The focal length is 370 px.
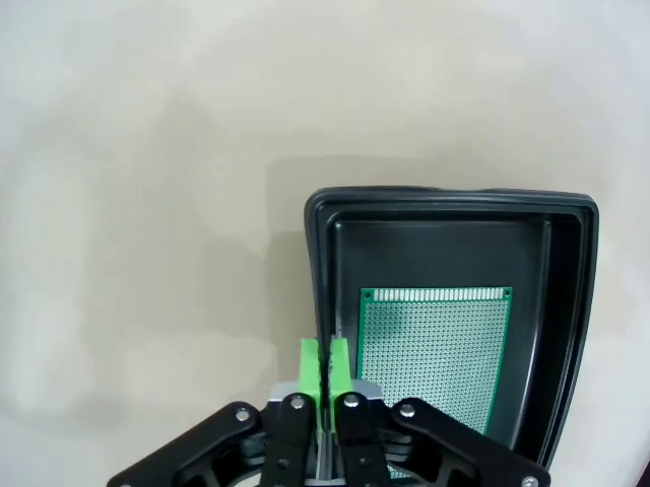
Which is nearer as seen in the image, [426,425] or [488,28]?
[426,425]

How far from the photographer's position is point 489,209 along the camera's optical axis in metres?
0.142

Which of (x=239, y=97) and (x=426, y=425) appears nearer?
(x=426, y=425)

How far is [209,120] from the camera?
158 millimetres

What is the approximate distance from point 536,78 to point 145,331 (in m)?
0.246

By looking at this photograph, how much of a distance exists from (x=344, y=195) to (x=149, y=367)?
0.456 feet

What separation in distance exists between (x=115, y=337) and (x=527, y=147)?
0.786 feet

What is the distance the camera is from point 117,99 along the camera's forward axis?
0.155m

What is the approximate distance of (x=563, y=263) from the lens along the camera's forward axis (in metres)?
0.159

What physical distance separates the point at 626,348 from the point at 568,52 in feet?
0.636

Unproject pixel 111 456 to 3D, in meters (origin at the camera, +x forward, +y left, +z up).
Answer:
(0.184, 0.141, -0.137)

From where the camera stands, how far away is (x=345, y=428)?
9.5cm

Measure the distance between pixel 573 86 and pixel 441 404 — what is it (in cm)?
19.3

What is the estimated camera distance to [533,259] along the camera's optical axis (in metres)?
0.169

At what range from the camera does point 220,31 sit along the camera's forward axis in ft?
0.500

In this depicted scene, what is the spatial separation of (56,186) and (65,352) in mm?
98

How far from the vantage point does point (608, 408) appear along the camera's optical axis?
0.188 metres

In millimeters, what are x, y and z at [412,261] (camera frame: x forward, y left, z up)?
(169, -41, -6)

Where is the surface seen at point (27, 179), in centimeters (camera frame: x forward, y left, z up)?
(15.9, 17.2, 4.0)

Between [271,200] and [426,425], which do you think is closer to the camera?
[426,425]

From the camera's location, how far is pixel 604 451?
0.638 ft
